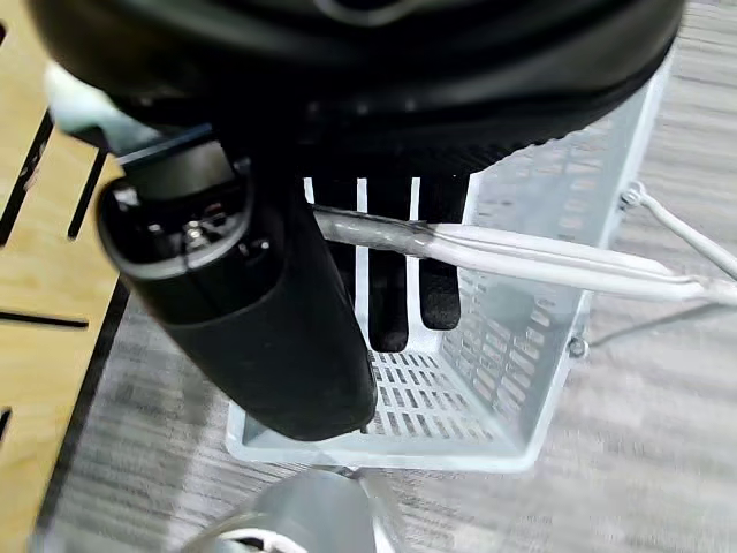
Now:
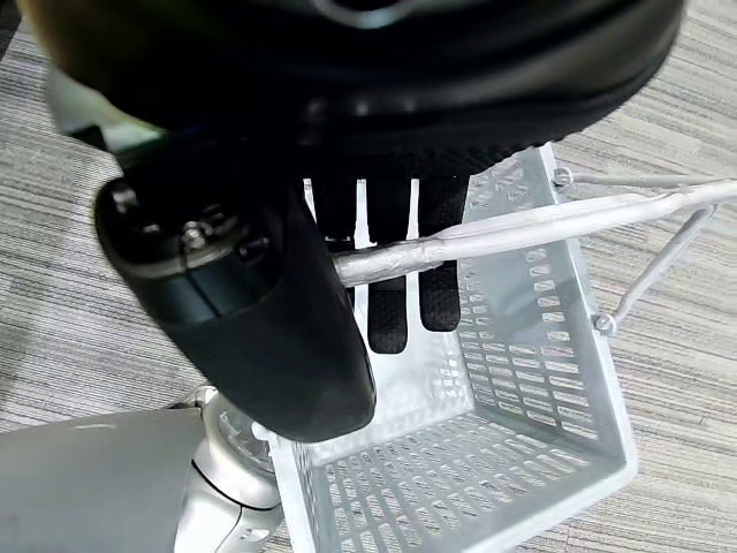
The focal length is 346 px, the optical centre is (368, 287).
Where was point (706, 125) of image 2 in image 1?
out of view
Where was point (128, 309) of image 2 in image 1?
hidden
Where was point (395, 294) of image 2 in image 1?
moved
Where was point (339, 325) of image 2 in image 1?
on the gripper
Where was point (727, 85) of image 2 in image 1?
out of view
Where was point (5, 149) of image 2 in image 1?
hidden
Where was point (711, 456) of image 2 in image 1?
out of view
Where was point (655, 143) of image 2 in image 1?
out of view
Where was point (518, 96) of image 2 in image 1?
on the gripper
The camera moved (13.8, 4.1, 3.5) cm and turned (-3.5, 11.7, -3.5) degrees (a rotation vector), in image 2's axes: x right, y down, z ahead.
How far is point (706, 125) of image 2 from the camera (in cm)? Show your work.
Same point in image 1: out of view, so can't triangulate
Estimated depth ~ 74.8 cm
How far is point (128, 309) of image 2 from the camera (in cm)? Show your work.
Same point in image 1: hidden, so can't triangulate
Estimated depth ~ 57.5 cm
